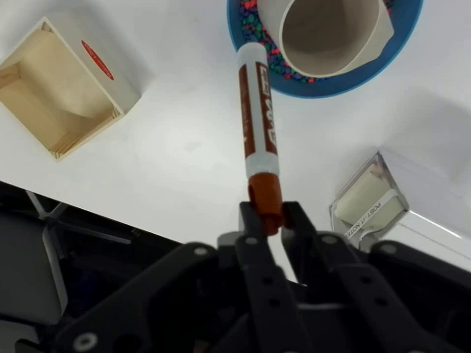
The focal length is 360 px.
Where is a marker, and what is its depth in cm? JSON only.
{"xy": [258, 117], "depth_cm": 18.6}
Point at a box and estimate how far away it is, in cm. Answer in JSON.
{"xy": [60, 83], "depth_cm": 48.9}
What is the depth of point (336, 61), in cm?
30.7
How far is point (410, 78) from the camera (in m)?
0.417
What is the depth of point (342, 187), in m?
0.515
